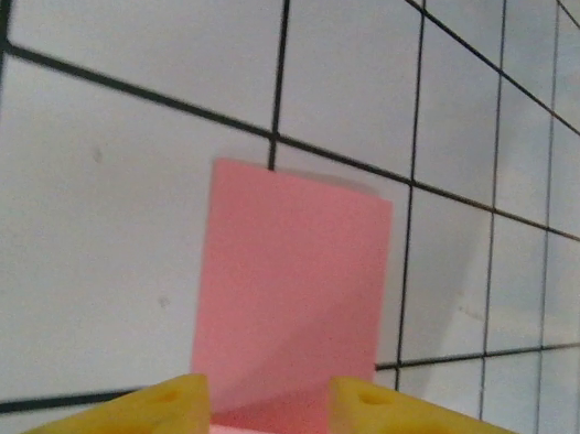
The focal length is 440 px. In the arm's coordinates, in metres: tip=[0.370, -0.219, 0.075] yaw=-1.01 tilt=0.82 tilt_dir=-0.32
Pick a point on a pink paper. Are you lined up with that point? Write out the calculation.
Pink paper: at (296, 251)
Spot straight below the gripper: (138, 343)
Gap right in the image ≈ 0.070 m
Gap up in the image ≈ 0.030 m
Image right, in the arm's axes = (cos(yaw), sin(yaw)) = (cos(-1.01), sin(-1.01)) = (0.532, -0.847)
Image up, in the arm's axes = (-sin(yaw), cos(yaw)) = (0.847, 0.532)
Move = gap right × image right + gap up × image up = 0.070 × (0.532, -0.847) + 0.030 × (0.847, 0.532) = (0.063, -0.043) m
Target = tip + move = (0.370, -0.219) + (0.063, -0.043) = (0.433, -0.262) m
Length of the move = √(0.063² + (-0.043)²) = 0.076 m
Lined up (within 0.02 m)? 0.076 ≥ 0.02, so no
